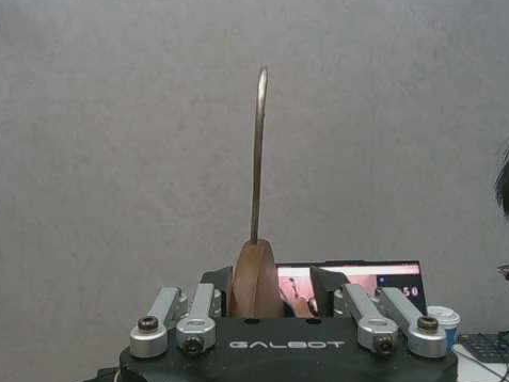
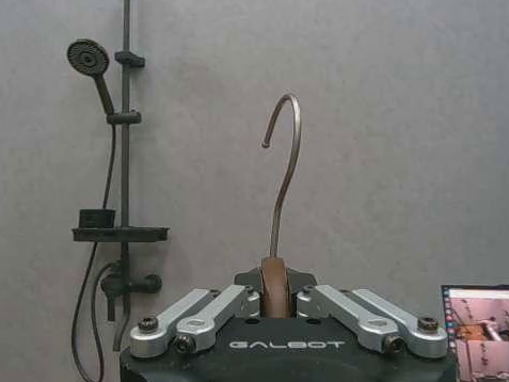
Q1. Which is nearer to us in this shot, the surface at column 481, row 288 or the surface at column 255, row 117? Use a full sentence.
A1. The surface at column 481, row 288 and the surface at column 255, row 117 differ in depth, and the closer of them is the surface at column 481, row 288.

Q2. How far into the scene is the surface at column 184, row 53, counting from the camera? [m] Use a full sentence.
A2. The distance between the lens and the surface at column 184, row 53 is 1.345 m.

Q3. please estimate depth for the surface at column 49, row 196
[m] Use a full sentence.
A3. The surface at column 49, row 196 sits 1.436 m from the camera.

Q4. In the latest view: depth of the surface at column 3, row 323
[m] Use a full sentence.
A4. In camera coordinates, the surface at column 3, row 323 has a depth of 1.461 m.

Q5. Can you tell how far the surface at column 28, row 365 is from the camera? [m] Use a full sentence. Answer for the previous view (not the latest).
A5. The depth of the surface at column 28, row 365 is 1.110 m.

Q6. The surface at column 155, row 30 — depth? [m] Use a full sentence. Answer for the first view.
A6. Seen from the camera, the surface at column 155, row 30 lies at a depth of 1.085 m.

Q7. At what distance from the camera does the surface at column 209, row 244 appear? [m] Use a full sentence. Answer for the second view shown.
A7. Relative to the camera, the surface at column 209, row 244 sits at a depth of 1.313 m.

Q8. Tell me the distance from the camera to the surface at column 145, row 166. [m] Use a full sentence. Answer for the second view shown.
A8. The image puts the surface at column 145, row 166 at a depth of 1.364 m.

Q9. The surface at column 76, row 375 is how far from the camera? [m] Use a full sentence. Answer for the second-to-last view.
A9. The surface at column 76, row 375 lies at roughly 1.115 m from the camera.

